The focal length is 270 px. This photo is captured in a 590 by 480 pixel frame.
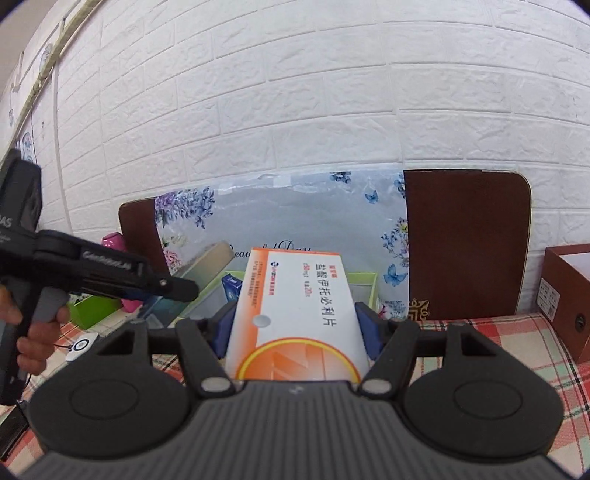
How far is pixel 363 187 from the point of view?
39.0cm

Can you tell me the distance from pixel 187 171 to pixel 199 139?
69mm

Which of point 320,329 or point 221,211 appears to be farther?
point 221,211

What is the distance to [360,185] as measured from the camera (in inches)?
15.37

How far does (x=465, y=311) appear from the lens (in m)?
0.389

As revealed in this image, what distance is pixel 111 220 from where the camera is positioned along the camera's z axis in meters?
0.638

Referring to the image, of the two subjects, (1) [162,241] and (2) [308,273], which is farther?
(1) [162,241]

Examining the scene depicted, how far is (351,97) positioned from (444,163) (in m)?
0.173

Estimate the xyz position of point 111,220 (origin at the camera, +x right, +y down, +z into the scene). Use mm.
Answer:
(-511, -54, 635)

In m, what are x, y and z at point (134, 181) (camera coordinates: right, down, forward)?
(-0.388, -0.142, 0.563)

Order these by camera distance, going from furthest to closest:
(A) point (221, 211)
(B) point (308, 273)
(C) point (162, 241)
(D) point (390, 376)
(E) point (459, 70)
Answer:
1. (C) point (162, 241)
2. (A) point (221, 211)
3. (E) point (459, 70)
4. (B) point (308, 273)
5. (D) point (390, 376)

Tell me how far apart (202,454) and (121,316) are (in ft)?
2.234

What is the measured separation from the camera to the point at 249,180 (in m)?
0.456

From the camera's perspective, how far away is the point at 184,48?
0.421m

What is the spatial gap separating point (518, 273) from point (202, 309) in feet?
1.763

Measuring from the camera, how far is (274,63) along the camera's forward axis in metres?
0.389

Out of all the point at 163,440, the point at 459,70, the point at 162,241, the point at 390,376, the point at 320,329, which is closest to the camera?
the point at 163,440

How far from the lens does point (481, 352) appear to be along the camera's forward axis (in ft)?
0.217

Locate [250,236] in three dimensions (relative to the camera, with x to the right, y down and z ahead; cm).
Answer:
(-7.9, -0.8, 47.3)

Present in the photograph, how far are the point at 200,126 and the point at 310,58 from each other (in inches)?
9.35

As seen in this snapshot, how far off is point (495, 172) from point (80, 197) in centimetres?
104.1

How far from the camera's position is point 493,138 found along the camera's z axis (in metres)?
0.319

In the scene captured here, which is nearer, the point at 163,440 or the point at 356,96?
the point at 163,440
